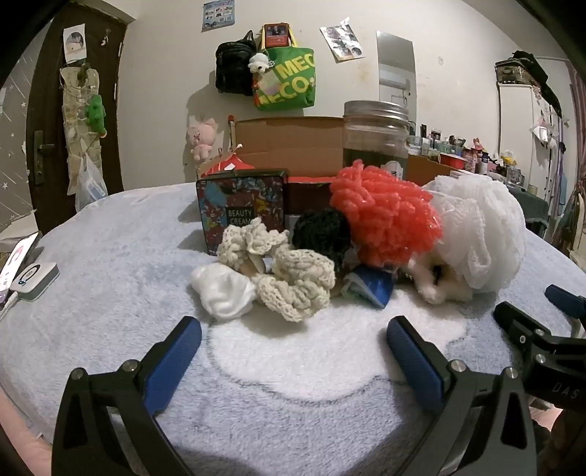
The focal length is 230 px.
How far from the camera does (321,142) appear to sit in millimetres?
448

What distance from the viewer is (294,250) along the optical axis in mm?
111

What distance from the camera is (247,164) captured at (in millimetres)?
453

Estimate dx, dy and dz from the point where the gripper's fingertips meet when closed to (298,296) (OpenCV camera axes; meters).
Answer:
(0.002, -0.015, -0.028)

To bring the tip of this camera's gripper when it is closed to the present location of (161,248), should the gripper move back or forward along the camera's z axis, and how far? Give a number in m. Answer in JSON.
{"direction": "forward", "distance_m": 0.060}

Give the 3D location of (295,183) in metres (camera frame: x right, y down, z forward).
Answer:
(0.002, -0.074, 0.230)

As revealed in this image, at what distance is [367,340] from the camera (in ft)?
0.341

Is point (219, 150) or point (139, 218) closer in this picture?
point (139, 218)

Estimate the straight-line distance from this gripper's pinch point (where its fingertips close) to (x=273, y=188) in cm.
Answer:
8.5

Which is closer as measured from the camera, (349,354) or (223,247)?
(349,354)

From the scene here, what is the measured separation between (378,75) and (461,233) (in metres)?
1.510

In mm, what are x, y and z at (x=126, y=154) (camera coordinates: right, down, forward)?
(-1159, -688, 1123)

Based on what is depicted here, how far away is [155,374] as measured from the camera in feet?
0.203

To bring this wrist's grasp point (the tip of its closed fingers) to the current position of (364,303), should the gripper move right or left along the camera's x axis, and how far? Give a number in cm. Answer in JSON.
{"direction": "right", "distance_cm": 4.3}

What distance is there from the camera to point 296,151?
0.455 meters

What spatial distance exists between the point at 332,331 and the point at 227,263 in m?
0.075

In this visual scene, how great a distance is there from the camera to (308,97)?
0.959 m

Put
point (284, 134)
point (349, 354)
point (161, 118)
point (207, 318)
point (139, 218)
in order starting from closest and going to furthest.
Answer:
point (349, 354), point (207, 318), point (139, 218), point (284, 134), point (161, 118)

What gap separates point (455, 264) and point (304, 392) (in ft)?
0.372

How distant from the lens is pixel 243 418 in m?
0.068

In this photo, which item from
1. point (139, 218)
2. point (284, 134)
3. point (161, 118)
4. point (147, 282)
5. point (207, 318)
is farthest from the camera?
point (161, 118)

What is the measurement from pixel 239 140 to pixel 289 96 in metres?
0.752

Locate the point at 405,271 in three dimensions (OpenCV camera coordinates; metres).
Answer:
(0.076, 0.012, 0.139)

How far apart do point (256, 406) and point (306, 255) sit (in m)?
0.072

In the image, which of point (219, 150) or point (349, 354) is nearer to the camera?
point (349, 354)

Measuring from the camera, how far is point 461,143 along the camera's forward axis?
1.092 meters

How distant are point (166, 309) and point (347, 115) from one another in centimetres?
19.4
